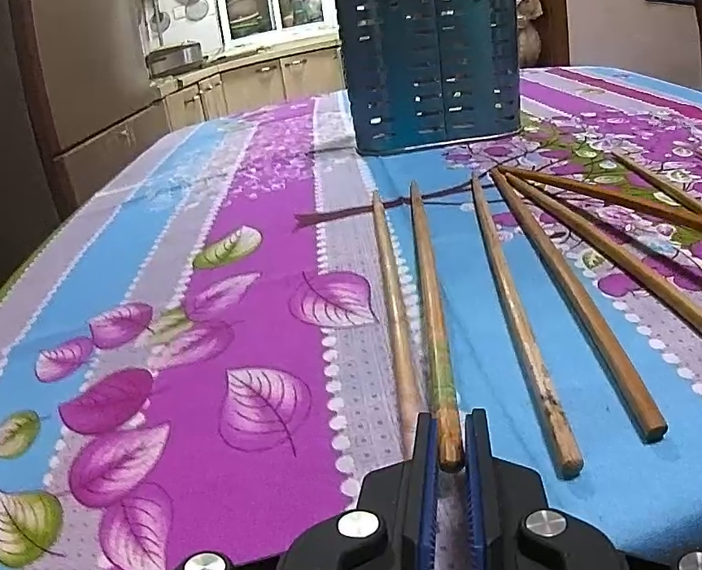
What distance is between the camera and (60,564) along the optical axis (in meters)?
0.122

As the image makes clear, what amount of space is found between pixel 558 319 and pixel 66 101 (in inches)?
37.92

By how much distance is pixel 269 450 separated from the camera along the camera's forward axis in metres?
0.153

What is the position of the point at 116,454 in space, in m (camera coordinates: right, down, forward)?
(-0.088, 0.060, 0.162)

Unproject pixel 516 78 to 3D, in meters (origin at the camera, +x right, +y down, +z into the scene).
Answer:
(0.135, -0.178, 0.385)

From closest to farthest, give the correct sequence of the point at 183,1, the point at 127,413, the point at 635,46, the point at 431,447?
the point at 431,447 → the point at 127,413 → the point at 635,46 → the point at 183,1

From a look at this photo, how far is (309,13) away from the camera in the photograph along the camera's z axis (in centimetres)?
331.2

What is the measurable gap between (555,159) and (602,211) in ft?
0.330

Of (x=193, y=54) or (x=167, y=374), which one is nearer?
(x=167, y=374)

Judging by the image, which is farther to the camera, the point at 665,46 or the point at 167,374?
the point at 665,46

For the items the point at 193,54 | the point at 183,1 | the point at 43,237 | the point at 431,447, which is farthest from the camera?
the point at 183,1

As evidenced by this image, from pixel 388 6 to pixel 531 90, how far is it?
0.314 meters

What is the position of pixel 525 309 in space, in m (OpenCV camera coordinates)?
(0.068, 0.010, 0.188)

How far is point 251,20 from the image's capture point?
325.5cm

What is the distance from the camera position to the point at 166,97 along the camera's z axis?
1679mm

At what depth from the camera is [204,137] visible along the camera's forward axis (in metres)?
0.653

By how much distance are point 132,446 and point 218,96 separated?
116.19 inches

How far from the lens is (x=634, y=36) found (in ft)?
4.720

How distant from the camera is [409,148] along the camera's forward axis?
0.400 m

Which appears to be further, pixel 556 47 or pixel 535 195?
pixel 556 47

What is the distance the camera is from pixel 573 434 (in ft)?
0.430

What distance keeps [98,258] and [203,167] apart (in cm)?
18.9

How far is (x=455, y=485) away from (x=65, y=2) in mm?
1084
